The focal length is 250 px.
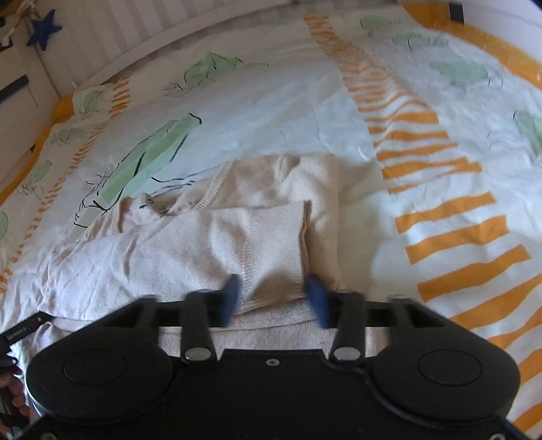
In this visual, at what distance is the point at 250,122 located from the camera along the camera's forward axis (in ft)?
1.116

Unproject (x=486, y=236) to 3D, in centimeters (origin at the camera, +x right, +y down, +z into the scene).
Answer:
(15.1, 1.0, 13.2)

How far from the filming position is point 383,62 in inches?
16.14

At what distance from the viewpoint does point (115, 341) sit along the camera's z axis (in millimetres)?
54

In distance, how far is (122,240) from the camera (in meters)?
0.235

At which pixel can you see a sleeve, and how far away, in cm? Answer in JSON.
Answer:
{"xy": [271, 244], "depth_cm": 17.6}

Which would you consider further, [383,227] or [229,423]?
[383,227]

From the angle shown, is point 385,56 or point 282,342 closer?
point 282,342

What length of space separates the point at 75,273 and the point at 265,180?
10.71 inches

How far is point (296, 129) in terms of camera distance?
298 millimetres

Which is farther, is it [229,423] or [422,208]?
[422,208]

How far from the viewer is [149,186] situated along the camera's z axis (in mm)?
322

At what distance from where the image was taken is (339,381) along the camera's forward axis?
48mm

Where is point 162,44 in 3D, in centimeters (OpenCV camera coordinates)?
(-47.4, -75.1, 79.5)

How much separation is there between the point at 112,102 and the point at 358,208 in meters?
1.071

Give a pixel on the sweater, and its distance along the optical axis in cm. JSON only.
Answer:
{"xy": [189, 249], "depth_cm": 20.2}

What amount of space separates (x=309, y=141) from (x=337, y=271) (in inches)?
6.77

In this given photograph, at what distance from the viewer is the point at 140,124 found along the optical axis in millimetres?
581

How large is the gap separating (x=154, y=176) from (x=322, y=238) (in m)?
0.280

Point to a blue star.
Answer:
(43, 29)
